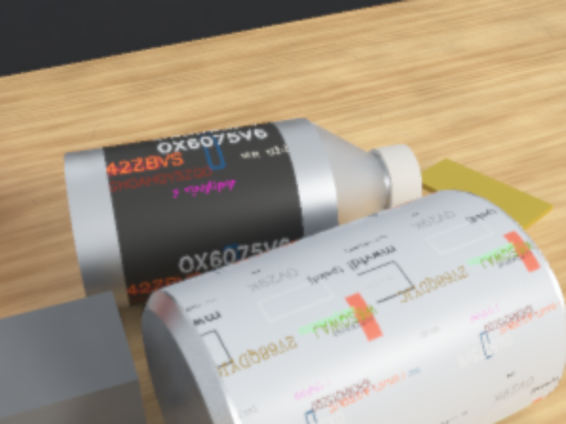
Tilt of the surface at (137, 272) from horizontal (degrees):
89
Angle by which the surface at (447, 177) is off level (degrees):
0
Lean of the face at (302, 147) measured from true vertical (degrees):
70
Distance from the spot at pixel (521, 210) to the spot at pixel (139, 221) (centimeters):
19
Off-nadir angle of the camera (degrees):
55
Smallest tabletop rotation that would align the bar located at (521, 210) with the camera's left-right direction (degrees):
46
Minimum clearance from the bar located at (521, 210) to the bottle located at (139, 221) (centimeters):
4
